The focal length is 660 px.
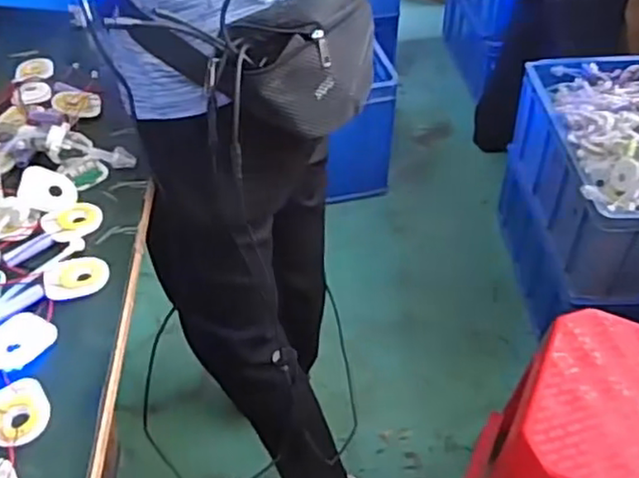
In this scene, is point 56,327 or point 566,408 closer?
point 56,327

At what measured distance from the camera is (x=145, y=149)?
0.731 meters

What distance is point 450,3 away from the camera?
218.8cm

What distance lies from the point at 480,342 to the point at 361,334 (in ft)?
0.892

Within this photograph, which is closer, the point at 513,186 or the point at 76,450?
the point at 76,450

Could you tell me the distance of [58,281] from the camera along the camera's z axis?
2.023 ft

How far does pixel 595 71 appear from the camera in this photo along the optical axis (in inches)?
53.97

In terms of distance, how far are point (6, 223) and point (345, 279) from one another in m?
1.032

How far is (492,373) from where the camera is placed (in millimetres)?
1319

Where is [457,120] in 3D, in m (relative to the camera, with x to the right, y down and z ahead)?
(0.409, -0.353, 1.954)

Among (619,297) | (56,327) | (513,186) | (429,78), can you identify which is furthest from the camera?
(429,78)

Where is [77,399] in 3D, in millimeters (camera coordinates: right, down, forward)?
(-196, 131, 529)

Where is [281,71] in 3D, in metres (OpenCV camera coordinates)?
(-0.039, -0.170, 0.667)

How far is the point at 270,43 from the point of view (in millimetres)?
675

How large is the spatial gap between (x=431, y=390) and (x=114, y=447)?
0.640m

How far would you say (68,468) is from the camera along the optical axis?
48.5 cm

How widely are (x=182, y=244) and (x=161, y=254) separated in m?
0.044

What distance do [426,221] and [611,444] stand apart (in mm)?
887

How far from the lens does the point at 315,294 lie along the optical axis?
3.763 feet

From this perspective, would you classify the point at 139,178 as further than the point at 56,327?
Yes

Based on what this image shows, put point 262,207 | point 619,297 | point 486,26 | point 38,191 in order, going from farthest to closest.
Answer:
point 486,26
point 619,297
point 262,207
point 38,191

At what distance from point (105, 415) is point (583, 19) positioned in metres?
1.277

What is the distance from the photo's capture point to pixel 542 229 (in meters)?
1.389
